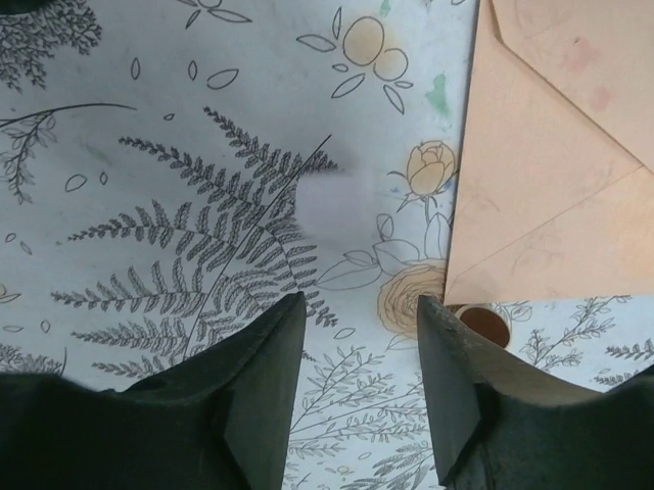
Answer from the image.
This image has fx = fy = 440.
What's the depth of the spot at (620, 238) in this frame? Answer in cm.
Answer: Its depth is about 15 centimeters.
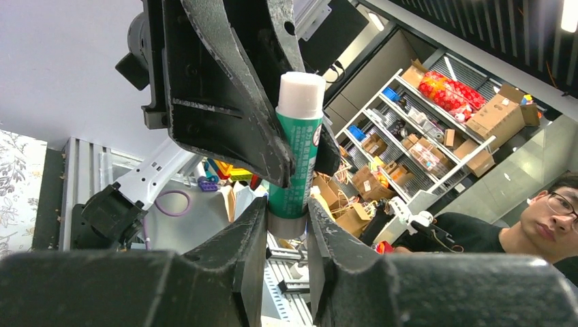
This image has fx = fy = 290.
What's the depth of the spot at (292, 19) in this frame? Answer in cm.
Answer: Its depth is about 16 centimeters.
